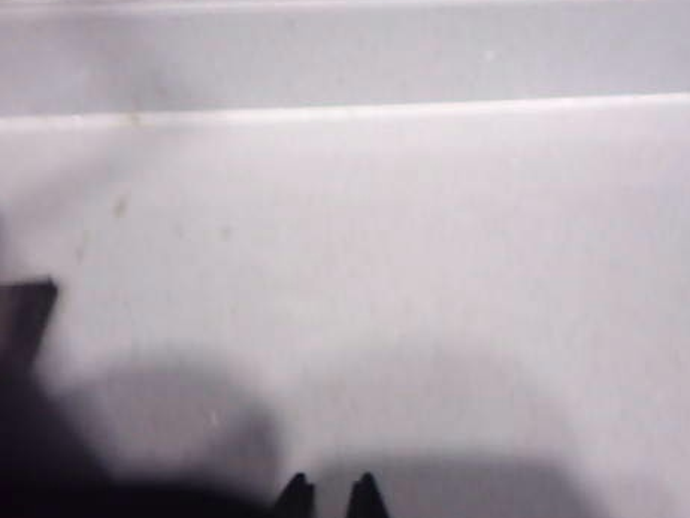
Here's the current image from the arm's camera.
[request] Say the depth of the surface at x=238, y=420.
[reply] It's about 20.2cm away.
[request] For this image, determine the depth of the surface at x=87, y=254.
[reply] Roughly 25.9cm.
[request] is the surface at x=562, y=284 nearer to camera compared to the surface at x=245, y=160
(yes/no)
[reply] Yes
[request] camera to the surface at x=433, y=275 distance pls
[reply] I'd estimate 24.1cm.
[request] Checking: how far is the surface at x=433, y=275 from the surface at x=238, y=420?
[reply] 8.4cm or so.
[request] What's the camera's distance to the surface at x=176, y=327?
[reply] The depth is 23.0cm.
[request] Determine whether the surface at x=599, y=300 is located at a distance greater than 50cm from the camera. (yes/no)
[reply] No
